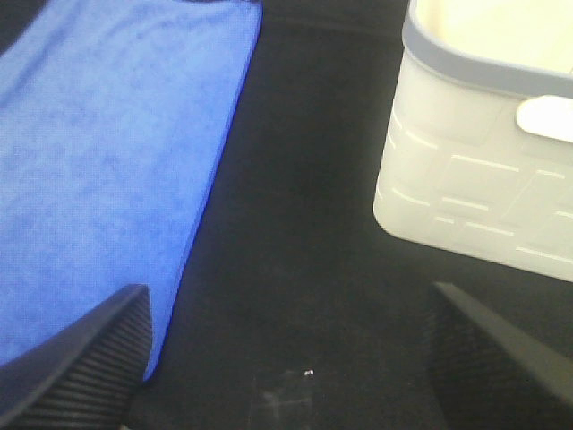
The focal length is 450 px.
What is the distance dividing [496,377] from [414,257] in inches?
13.91

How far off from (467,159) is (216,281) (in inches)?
9.18

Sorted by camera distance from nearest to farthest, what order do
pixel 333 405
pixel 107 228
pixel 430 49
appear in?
pixel 430 49, pixel 333 405, pixel 107 228

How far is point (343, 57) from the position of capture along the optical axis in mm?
619

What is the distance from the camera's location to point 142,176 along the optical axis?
0.47m

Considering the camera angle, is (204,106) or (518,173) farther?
(204,106)

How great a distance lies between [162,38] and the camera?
62.5 centimetres

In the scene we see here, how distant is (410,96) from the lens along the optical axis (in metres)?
0.31

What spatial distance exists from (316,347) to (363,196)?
0.558ft

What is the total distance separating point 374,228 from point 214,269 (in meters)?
0.16

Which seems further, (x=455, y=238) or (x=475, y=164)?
(x=455, y=238)

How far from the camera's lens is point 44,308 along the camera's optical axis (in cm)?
38.2

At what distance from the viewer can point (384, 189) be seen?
0.40 meters

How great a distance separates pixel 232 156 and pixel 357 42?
11.01 inches

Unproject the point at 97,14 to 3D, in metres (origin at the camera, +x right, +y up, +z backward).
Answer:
(-0.273, 0.266, -0.651)

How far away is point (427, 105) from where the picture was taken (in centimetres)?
30.4

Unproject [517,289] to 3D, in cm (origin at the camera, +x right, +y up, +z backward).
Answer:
(21.0, -8.2, -41.2)

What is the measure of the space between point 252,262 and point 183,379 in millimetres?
115

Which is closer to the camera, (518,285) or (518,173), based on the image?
(518,173)

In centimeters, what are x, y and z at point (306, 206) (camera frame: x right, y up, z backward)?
(2.1, -0.7, -46.0)

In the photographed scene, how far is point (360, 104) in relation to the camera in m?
0.56

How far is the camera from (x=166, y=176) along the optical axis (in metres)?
0.48

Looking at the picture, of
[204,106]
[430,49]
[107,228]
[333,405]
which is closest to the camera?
[430,49]
